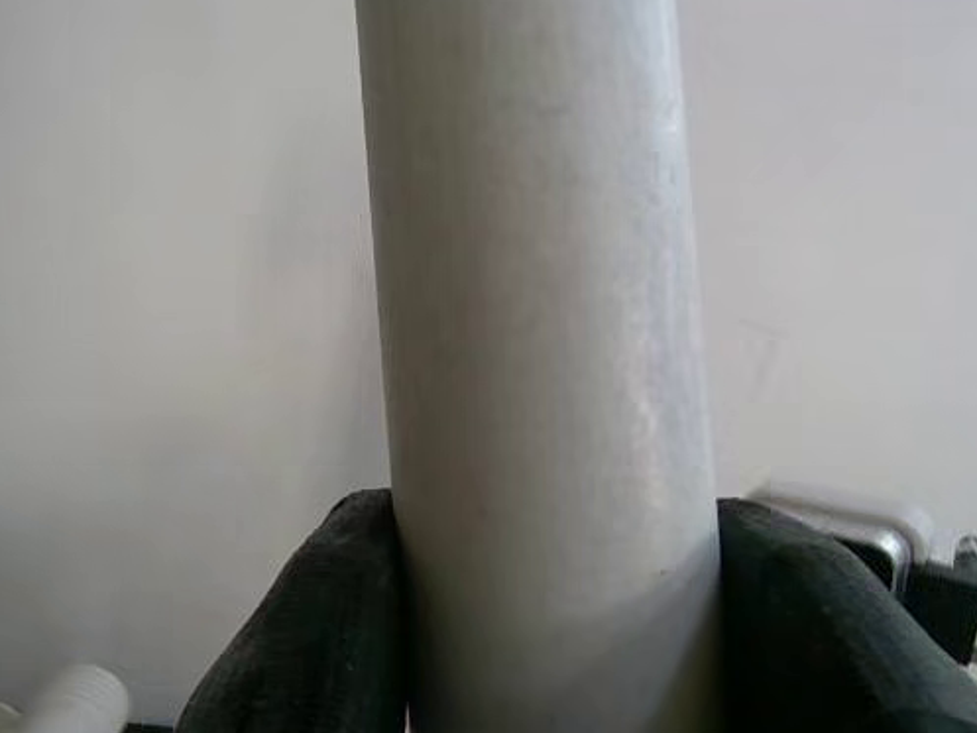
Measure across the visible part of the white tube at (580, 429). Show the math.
Actual size ≈ 3.2 cm
Edges: (392, 444), (707, 420)
Apparent size = sqrt((707 - 392)^2 + (444 - 420)^2) = 316 px
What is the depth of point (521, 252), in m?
0.073
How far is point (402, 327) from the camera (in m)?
0.079
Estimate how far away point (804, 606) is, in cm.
6.9
